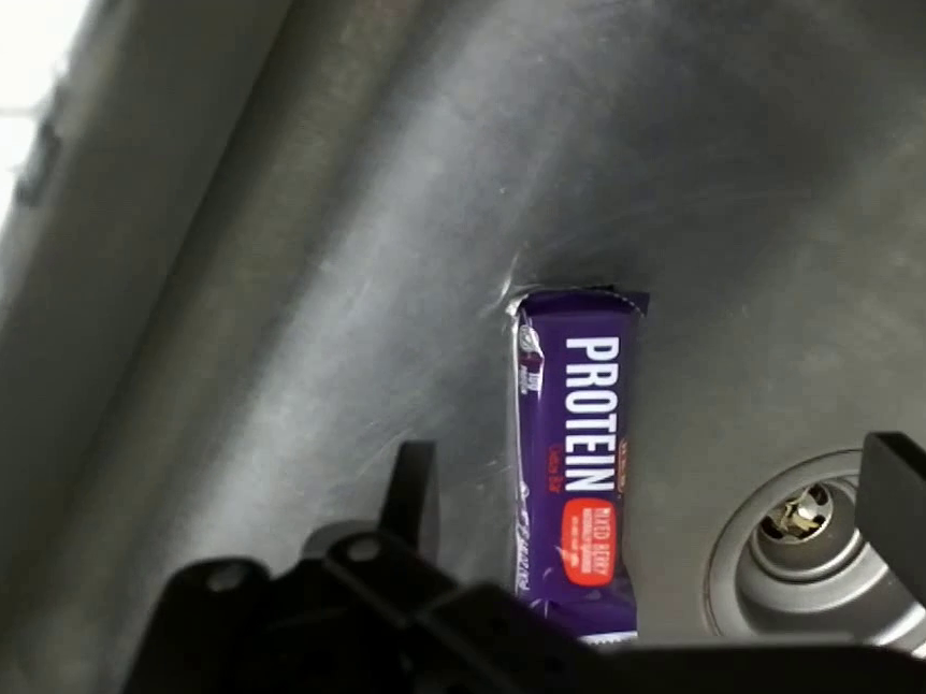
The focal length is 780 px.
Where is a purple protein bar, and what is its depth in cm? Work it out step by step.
Position in the image: (576, 323)
Opposite edges: (518, 463), (625, 466)
Size in pixels = √((625 − 518)² + (466 − 463)²) = 107 px
True size ≈ 3.8 cm
Distance = focal length × true size / size in pixels = 780 × 3.8 / 107 = 27.7 cm
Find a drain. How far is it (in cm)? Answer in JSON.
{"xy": [800, 578], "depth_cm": 33.7}
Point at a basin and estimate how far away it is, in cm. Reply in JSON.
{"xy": [867, 175], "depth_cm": 26.4}
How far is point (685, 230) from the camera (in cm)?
26.6
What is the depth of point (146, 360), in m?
0.24
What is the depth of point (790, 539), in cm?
32.8
